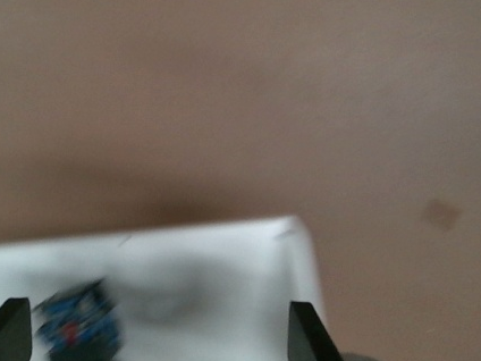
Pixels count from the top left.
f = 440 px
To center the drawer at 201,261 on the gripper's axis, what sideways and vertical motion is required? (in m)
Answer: It's 0.017 m right and 0.020 m down.
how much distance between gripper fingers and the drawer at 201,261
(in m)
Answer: It measures 0.105 m.
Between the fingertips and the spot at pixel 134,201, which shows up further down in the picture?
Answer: In the picture, the fingertips appear further down.
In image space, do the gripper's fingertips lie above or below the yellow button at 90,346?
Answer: The gripper's fingertips appear above the yellow button at 90,346 in the image.
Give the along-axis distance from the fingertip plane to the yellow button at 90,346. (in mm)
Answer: 75 mm in the pointing direction.
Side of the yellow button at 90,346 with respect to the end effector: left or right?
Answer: Left, judging by the image.
